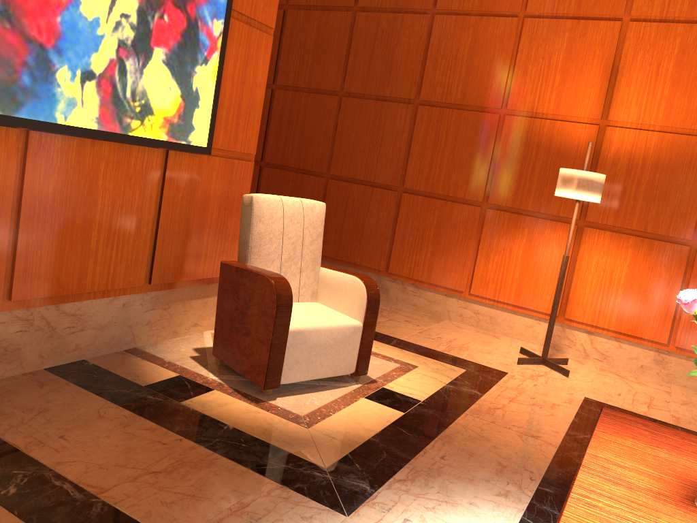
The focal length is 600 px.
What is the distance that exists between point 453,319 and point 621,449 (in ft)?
12.0

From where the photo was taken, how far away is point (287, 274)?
3.46 m

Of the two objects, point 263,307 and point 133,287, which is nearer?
point 263,307

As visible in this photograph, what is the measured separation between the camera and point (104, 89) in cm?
276

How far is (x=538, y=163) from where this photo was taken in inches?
195

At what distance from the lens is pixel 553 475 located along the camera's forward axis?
270cm

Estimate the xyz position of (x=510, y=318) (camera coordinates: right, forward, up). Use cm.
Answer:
(138, 514, -69)

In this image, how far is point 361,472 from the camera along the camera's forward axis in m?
2.43

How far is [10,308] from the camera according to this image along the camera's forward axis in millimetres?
2669

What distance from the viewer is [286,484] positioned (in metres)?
2.25

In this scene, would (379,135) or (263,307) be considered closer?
(263,307)

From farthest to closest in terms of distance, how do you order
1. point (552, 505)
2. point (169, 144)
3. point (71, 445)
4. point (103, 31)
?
point (169, 144)
point (103, 31)
point (552, 505)
point (71, 445)

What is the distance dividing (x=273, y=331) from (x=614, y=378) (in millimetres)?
2804

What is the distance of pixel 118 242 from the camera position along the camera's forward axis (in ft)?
10.1

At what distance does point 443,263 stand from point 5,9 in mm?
3901

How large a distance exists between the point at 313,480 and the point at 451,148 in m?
3.60

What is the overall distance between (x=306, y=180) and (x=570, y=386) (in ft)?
10.4

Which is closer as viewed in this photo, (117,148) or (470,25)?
(117,148)

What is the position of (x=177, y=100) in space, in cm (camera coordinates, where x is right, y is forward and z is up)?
(-89, 315, 72)

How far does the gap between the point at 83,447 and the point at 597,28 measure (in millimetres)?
4532

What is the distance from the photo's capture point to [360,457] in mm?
2562

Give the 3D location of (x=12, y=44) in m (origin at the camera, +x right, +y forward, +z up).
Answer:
(-1.31, 2.36, 0.75)

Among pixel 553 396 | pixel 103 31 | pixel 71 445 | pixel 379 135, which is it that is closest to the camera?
pixel 71 445
